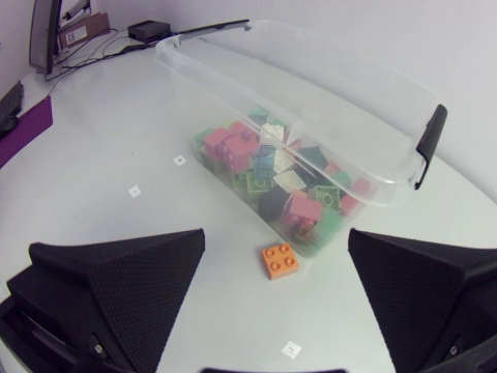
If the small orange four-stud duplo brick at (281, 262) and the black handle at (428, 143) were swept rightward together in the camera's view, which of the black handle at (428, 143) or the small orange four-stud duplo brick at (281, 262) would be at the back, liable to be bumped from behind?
the small orange four-stud duplo brick
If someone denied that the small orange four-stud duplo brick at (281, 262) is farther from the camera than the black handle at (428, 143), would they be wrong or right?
wrong
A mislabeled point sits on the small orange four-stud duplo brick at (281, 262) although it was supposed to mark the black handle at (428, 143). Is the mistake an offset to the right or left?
left
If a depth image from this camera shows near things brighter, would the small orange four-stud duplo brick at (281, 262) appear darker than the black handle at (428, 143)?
yes
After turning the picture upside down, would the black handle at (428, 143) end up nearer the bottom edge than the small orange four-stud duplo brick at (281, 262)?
yes
